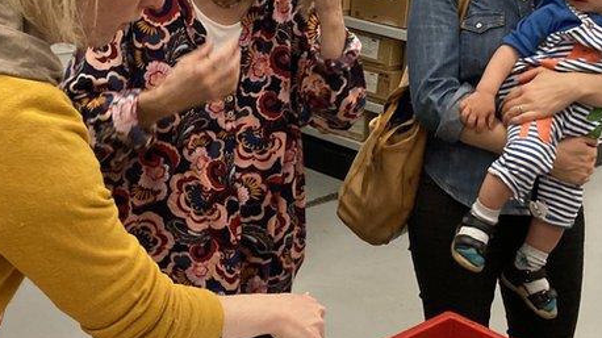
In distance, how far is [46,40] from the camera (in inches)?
44.7

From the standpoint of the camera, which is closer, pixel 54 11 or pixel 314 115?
pixel 54 11

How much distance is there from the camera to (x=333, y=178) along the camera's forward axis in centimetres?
526

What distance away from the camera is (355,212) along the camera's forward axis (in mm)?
2237

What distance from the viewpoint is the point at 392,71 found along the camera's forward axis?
495 cm

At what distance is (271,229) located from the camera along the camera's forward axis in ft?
6.34

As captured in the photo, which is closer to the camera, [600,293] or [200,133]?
[200,133]

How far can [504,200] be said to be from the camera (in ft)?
6.62

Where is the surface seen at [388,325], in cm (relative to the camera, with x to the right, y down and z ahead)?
(31, 56, 371)

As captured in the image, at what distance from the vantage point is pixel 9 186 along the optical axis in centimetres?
105

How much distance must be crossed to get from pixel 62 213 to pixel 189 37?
76 centimetres

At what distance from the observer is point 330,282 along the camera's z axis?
13.3ft

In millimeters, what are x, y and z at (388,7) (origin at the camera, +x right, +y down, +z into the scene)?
(415, -768, 4947)

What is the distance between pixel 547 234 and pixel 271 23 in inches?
28.0

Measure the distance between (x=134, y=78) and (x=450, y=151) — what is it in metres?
0.71

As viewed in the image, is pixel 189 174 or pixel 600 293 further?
pixel 600 293

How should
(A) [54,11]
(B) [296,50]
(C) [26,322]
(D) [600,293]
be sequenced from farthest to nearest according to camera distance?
(D) [600,293]
(C) [26,322]
(B) [296,50]
(A) [54,11]

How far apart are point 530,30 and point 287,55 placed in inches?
19.8

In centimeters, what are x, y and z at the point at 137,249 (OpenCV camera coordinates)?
(-19, 9, 120)

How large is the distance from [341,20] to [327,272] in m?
2.36

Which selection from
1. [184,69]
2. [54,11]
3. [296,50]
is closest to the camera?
[54,11]

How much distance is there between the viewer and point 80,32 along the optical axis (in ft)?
3.72

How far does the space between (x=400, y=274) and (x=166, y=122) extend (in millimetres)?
2519
